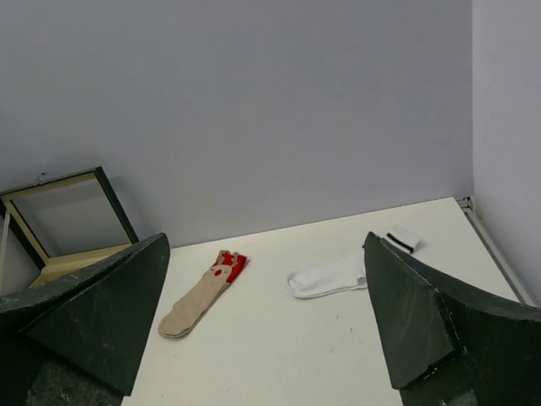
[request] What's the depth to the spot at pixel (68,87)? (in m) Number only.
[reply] 0.739
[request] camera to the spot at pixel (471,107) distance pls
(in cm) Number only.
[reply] 67.8
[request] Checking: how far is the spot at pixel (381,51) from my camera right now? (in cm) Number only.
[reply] 63.9
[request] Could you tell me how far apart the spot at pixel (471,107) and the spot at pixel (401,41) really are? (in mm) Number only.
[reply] 202
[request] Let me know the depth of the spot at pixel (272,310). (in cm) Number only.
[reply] 67.1
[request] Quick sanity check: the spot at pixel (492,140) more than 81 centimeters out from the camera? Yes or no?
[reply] No
